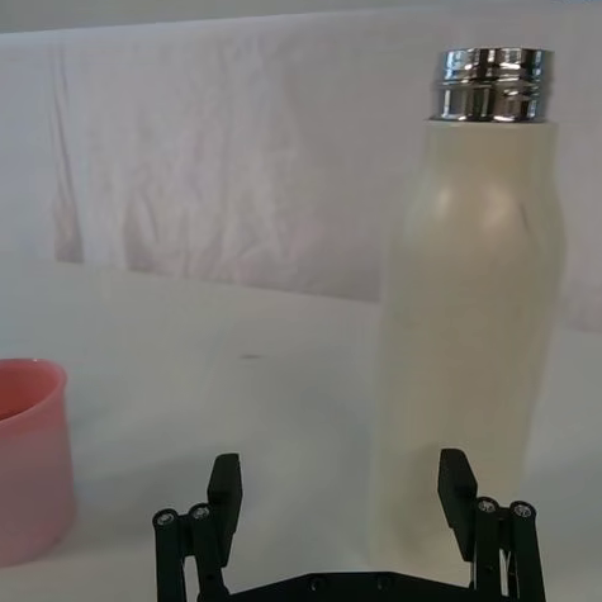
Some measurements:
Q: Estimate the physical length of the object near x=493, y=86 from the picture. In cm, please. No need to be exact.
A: 4 centimeters
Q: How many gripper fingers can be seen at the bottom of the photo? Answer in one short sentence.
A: There are two gripper fingers.
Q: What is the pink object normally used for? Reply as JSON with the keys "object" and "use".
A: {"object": "cup", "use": "holding drinks"}
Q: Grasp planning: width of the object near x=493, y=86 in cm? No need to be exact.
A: 2 centimeters
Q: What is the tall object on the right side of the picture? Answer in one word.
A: Bottle
